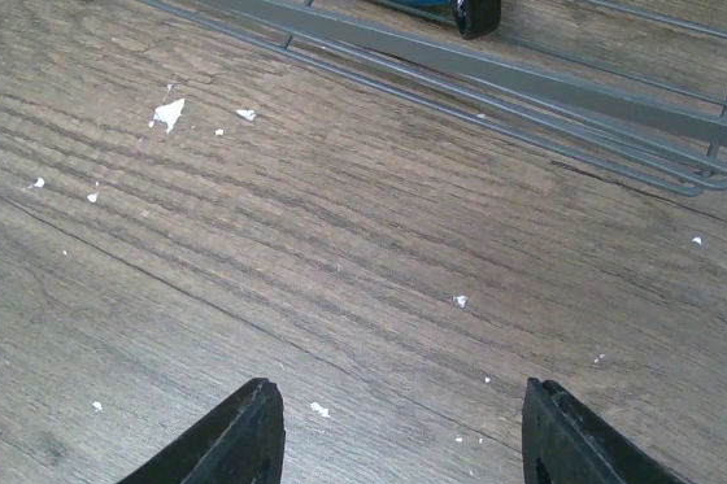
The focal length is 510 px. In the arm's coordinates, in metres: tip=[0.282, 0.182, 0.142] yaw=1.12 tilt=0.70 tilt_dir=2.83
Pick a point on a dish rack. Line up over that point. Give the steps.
Dish rack: at (626, 110)
Where the gripper would land: (437, 381)
Error right in the image ≈ 0.052 m
Error up in the image ≈ 0.069 m
Image right, in the arm's axes = (cos(yaw), sin(yaw)) = (cos(1.12), sin(1.12)) = (0.436, 0.900)
Image up, in the arm's axes = (-sin(yaw), cos(yaw)) = (-0.900, 0.436)
Move = error right * image right + error up * image up = 0.052 * (0.436, 0.900) + 0.069 * (-0.900, 0.436) = (-0.039, 0.077) m
Target = tip + move = (0.282, 0.182) + (-0.039, 0.077) = (0.243, 0.259) m
Length of the move = sqrt((-0.039)^2 + 0.077^2) = 0.086 m
Lined up to begin with (within 0.02 m)? 0.086 >= 0.02, so no
